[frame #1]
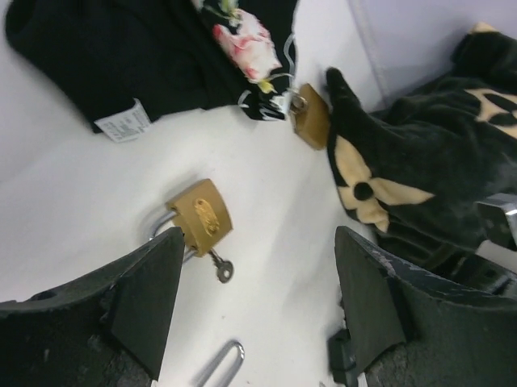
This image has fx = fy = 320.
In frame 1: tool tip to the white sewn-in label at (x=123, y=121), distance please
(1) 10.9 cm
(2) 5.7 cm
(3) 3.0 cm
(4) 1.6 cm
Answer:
(1)
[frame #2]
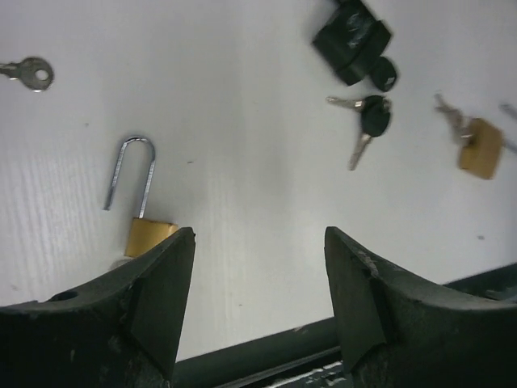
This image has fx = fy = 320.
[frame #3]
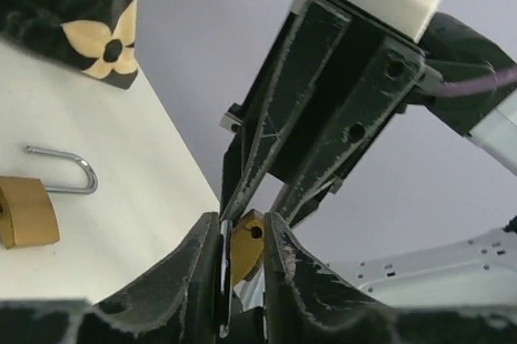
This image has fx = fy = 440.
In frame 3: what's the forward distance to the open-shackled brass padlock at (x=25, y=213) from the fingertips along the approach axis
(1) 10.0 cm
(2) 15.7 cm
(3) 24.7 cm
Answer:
(1)
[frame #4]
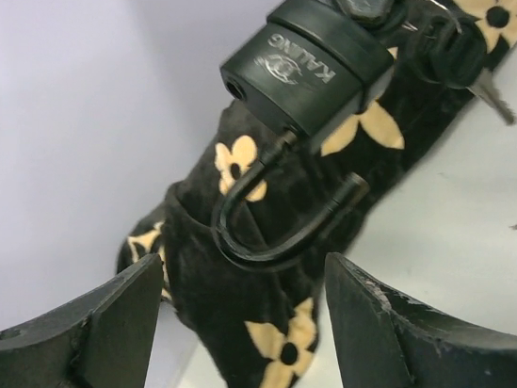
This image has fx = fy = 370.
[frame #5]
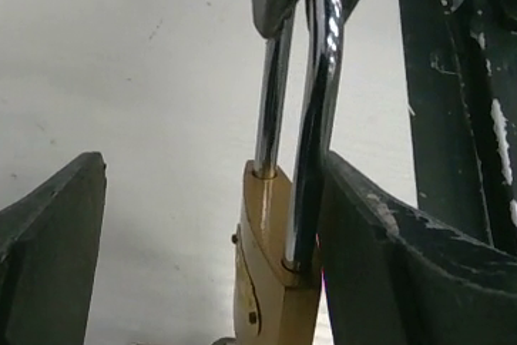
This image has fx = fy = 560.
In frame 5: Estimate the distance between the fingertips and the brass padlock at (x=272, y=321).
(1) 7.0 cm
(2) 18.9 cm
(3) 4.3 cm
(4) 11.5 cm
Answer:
(3)
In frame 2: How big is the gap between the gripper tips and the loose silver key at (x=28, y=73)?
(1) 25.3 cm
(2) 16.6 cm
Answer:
(2)
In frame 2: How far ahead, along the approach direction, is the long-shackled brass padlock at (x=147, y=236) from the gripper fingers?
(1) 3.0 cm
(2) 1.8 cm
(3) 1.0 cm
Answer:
(1)
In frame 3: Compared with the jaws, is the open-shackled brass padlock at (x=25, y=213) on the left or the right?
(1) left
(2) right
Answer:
(1)
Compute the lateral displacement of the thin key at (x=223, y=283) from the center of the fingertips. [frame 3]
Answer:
0.6 cm to the left
